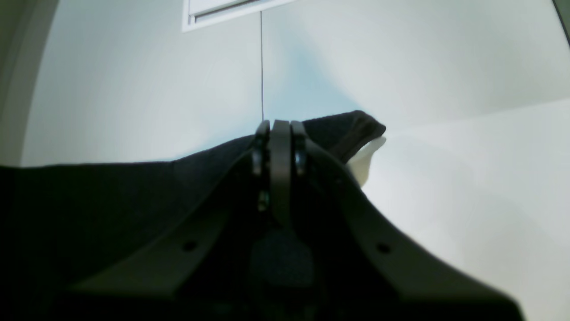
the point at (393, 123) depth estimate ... 24 centimetres
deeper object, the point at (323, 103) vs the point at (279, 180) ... the point at (323, 103)
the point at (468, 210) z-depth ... 20 centimetres
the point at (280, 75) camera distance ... 29 centimetres
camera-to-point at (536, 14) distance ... 22 centimetres
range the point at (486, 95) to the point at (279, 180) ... 23 centimetres
